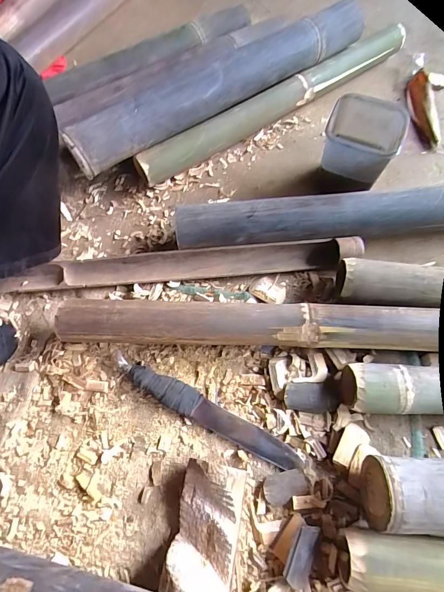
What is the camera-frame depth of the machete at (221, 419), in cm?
45.8
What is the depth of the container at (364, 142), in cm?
53.2
